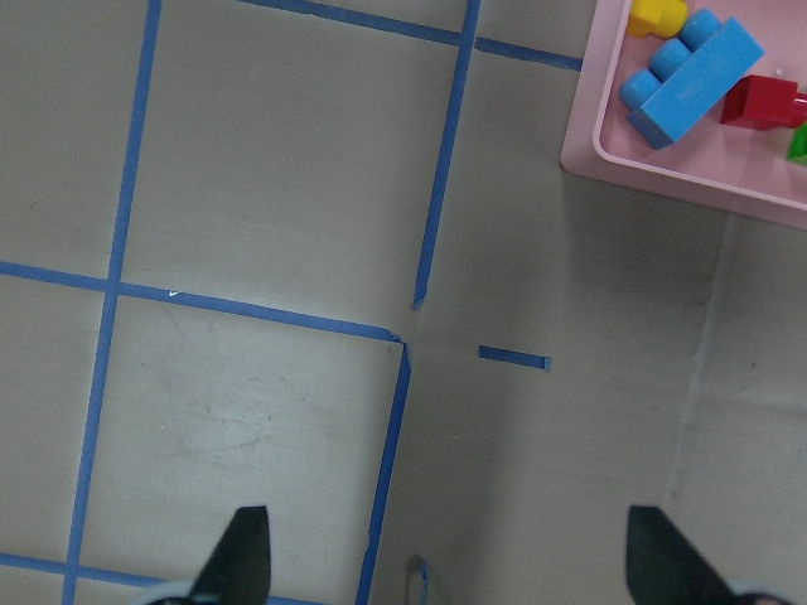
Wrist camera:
Are my finger tips less than 73 centimetres off from the red block at (760, 103)?
(A) No
(B) Yes
-> (B)
